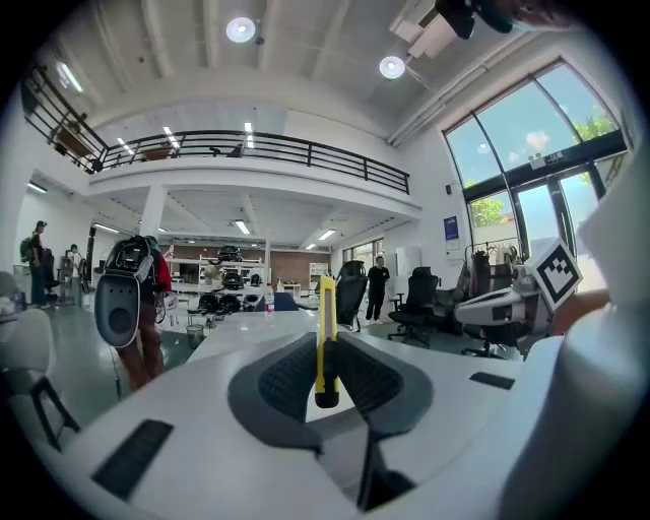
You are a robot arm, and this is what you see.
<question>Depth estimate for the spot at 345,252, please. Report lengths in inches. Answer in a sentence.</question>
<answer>The distance between the lens and the spot at 345,252 is 222.2 inches.</answer>
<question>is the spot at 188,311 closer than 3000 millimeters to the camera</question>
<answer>Yes.</answer>
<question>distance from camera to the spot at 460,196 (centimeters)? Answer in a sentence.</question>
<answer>The z-distance from the camera to the spot at 460,196 is 230.3 centimeters.</answer>
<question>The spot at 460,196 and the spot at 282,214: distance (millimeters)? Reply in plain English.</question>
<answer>Straight-line distance, the spot at 460,196 to the spot at 282,214: 4071 millimeters.</answer>
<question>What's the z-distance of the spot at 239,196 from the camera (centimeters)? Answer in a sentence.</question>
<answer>From the viewpoint of this photo, the spot at 239,196 is 279.8 centimeters away.</answer>
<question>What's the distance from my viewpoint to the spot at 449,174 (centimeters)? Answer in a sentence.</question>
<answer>In camera coordinates, the spot at 449,174 has a depth of 244.5 centimeters.</answer>
